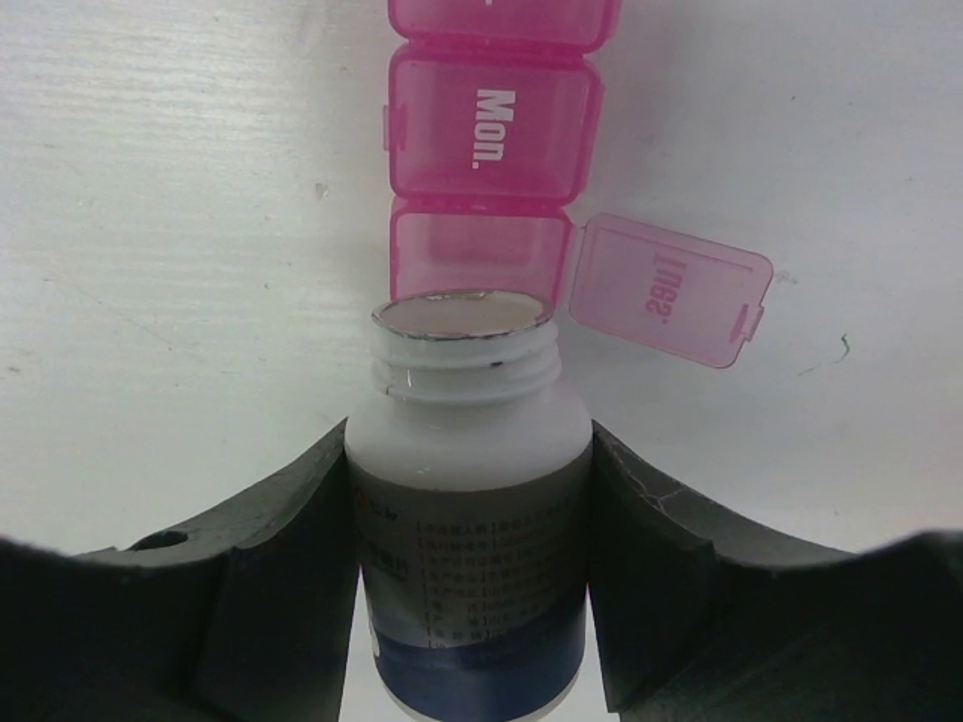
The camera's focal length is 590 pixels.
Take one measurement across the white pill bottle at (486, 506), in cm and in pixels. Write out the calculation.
Actual size ≈ 4.4 cm
Endpoints: (355, 506), (586, 506)
Size in the image = 586 - 355 = 231 px
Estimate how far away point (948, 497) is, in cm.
23.2
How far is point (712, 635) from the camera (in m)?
0.064
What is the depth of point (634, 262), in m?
0.122
